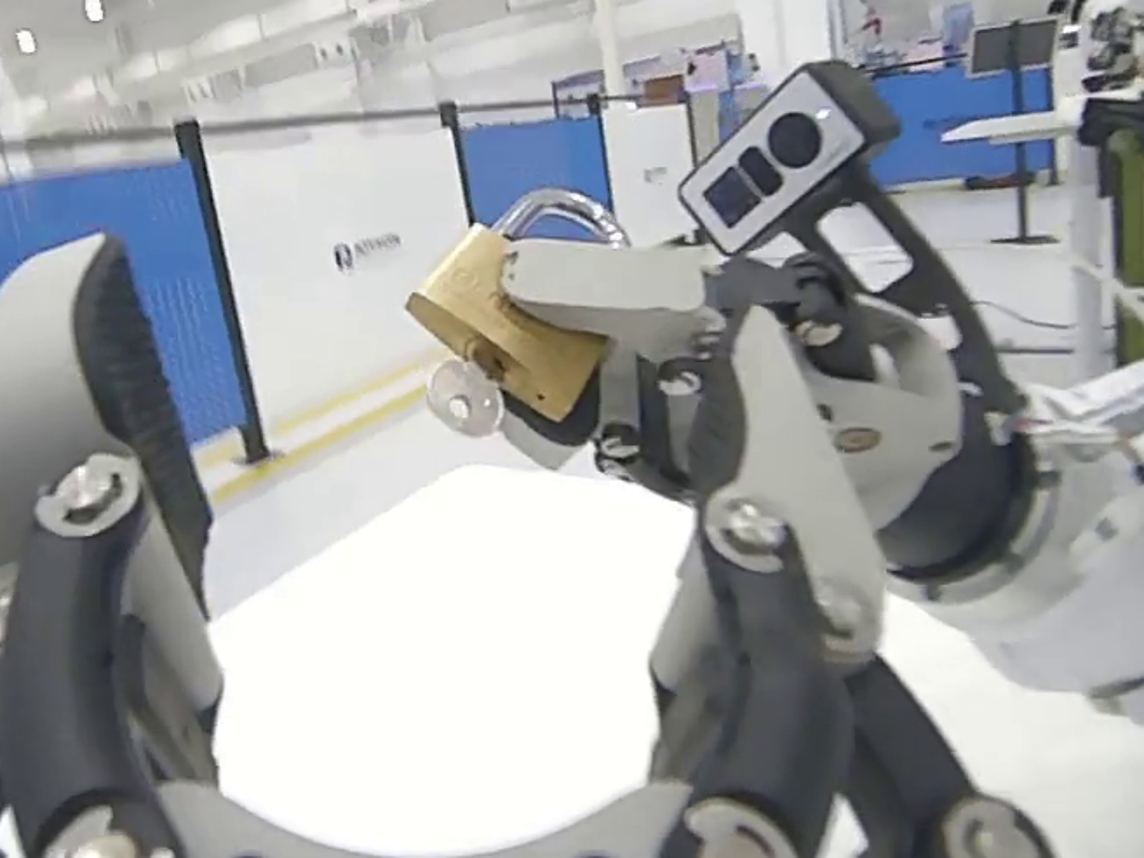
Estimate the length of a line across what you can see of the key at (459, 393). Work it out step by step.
Physical span: about 2.1 cm
Edges: (436, 370), (496, 430)
Span in pixels = sqrt((496 - 436)^2 + (430 - 370)^2) = 85 px
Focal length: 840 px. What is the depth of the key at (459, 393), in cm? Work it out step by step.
Depth = focal length * physical span / span in pixels = 840 * 2.1 / 85 = 20.8 cm
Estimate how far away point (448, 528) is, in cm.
71.7
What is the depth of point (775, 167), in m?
0.276
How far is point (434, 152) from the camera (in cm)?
367.2
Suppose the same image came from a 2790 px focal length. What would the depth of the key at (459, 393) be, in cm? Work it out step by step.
Depth = focal length * physical span / span in pixels = 2790 * 2.1 / 85 = 68.9 cm
